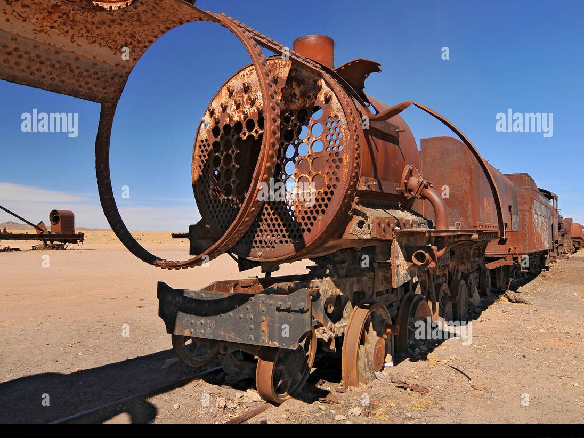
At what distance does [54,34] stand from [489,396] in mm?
5557

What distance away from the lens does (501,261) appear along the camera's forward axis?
1102 centimetres

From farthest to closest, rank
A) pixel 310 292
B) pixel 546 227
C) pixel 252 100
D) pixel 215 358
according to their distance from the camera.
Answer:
pixel 546 227
pixel 215 358
pixel 252 100
pixel 310 292

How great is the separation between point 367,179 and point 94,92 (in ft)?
9.49

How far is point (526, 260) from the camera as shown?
42.9 feet

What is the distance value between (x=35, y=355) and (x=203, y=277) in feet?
32.2

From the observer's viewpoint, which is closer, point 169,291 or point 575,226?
point 169,291

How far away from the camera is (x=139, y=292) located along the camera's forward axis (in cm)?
1210

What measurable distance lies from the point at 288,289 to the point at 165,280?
12.2 metres

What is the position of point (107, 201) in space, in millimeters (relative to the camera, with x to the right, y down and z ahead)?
(-1831, -173, 4193)

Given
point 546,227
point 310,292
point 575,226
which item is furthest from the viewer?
point 575,226

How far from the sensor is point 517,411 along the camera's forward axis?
13.7 feet

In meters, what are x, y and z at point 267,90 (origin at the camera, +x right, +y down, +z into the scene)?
(-0.20, -1.02, 3.37)

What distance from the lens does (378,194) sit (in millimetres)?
4665

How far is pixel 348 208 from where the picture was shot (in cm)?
429

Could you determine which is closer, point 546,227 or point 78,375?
point 78,375

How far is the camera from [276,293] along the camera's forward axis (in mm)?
3999

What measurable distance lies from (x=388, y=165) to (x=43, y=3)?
366cm

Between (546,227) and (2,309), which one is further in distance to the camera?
(546,227)

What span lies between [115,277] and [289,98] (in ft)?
42.1

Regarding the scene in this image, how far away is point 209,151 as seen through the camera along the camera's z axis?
4961 millimetres

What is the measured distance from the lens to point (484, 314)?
378 inches

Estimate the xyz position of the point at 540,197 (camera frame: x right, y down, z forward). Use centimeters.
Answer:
(885, -75, 1524)
